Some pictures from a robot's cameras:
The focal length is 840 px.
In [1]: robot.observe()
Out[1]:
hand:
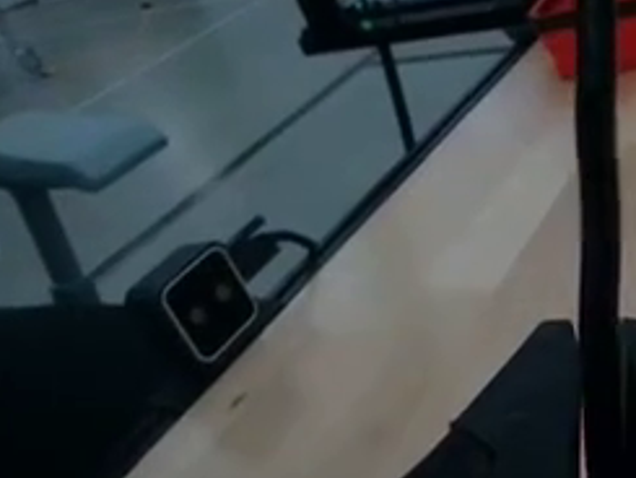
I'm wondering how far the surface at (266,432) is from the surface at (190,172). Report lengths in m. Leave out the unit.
2.65

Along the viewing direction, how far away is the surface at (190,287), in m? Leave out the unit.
0.41

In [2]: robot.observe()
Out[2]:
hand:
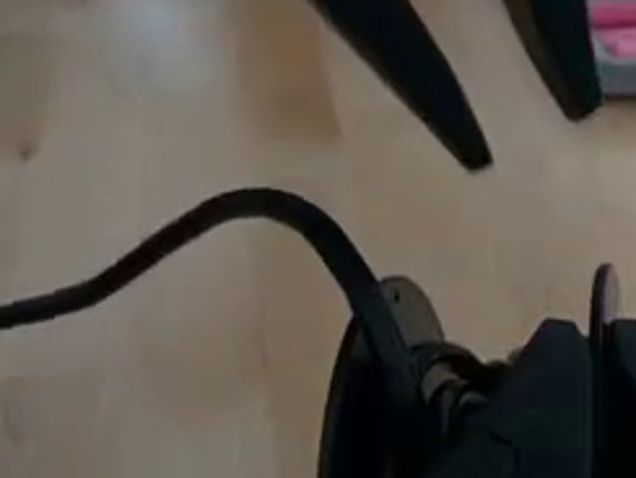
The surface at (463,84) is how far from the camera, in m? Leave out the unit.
0.43

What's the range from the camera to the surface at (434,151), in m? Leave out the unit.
0.38

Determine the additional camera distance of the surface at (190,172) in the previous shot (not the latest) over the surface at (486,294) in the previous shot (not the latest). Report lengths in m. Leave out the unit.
2.59

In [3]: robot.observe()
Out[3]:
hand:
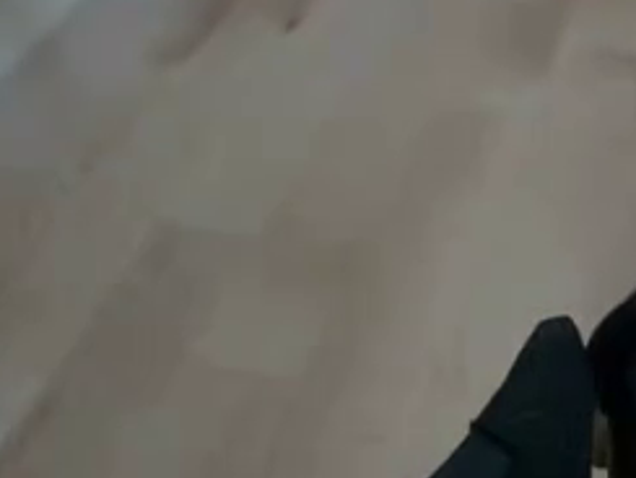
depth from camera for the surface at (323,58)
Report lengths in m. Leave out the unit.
0.41

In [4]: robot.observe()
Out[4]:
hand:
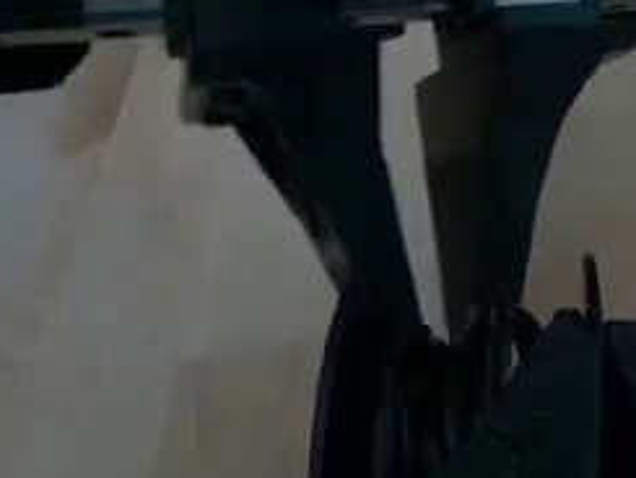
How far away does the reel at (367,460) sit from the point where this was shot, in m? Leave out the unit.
0.15

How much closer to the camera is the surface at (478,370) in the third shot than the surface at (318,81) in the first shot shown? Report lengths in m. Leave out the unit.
3.09

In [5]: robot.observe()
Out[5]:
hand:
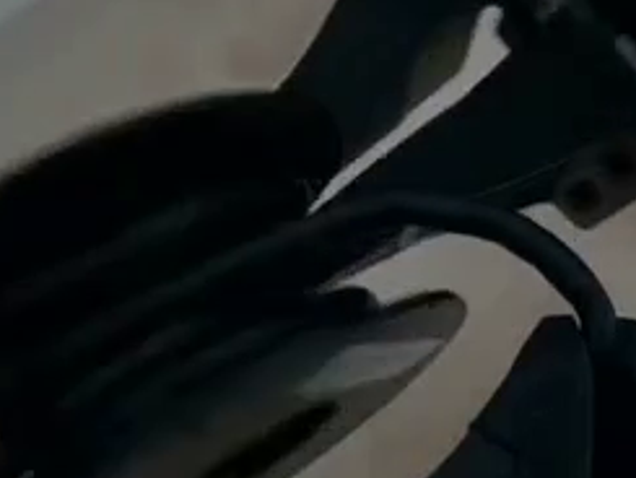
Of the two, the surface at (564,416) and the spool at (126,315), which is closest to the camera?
surface at (564,416)

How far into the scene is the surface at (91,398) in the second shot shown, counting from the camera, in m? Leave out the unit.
0.29

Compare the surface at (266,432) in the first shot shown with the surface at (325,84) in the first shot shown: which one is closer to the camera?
surface at (266,432) in the first shot shown

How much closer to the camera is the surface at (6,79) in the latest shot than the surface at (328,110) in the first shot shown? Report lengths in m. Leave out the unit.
2.75

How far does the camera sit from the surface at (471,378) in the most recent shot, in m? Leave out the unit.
0.27

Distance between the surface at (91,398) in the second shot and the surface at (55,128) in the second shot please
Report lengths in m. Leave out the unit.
0.16

